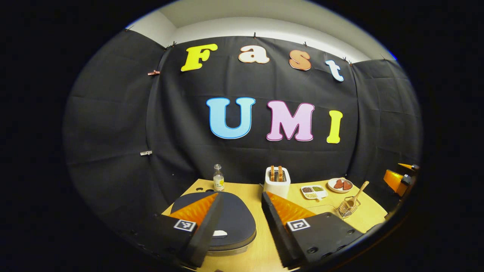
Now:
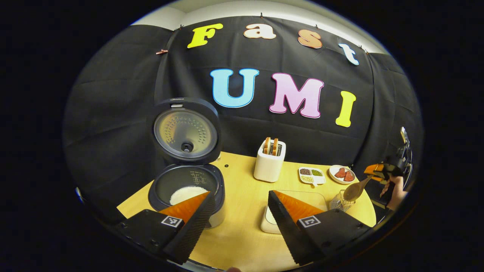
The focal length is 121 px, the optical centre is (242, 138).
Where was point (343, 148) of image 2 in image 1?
[336, 162]
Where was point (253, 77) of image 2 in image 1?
[249, 106]
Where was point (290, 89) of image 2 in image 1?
[285, 116]
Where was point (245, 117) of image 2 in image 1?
[244, 147]
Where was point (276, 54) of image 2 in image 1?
[270, 80]
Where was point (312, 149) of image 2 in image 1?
[308, 169]
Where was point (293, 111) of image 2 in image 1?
[289, 137]
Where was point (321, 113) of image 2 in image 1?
[314, 135]
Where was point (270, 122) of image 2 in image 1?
[268, 150]
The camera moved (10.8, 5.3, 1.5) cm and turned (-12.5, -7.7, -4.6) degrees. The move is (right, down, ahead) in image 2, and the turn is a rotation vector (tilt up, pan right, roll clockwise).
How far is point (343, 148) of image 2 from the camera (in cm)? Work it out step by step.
Same point in image 1: (336, 162)
Lens distortion: too large to triangulate
Depth: about 75.2 cm
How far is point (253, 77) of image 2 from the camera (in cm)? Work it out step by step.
Same point in image 1: (249, 106)
Lens distortion: too large to triangulate
Depth: about 70.5 cm
